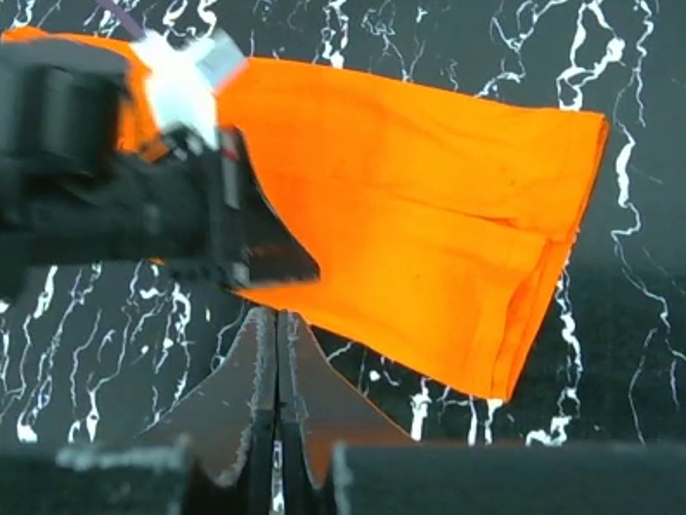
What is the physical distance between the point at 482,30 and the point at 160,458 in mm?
570

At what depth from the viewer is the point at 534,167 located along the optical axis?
49.2 cm

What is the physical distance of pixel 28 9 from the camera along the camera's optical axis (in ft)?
2.495

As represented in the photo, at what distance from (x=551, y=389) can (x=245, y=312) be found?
0.225 m

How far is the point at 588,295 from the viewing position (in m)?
0.452

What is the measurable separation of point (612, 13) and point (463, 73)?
118mm

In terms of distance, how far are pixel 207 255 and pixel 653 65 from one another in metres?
0.348

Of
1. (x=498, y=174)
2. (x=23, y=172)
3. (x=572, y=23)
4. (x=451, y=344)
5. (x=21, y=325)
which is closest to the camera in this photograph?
(x=23, y=172)

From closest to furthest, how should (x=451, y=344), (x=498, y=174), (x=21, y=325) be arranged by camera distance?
(x=451, y=344) < (x=498, y=174) < (x=21, y=325)

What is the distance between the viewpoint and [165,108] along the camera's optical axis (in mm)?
404

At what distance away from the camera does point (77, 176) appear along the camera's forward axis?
34.7cm

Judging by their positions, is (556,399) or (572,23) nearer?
(556,399)

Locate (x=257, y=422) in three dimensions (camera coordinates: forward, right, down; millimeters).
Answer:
(88, -11, 21)

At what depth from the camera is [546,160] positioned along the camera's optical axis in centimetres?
49.2

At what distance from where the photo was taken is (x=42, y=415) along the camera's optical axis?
536 mm

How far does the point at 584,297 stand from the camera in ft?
1.483

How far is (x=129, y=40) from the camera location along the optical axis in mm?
681

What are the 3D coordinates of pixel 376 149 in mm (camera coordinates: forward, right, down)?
(536, 26, -84)

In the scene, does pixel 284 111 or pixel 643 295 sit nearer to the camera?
pixel 643 295

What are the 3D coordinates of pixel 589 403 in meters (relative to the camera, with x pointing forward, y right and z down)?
(0.426, 0.149, 0.088)

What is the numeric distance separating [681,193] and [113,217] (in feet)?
1.182

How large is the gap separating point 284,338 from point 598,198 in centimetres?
39.7

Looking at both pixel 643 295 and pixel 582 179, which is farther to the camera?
pixel 582 179
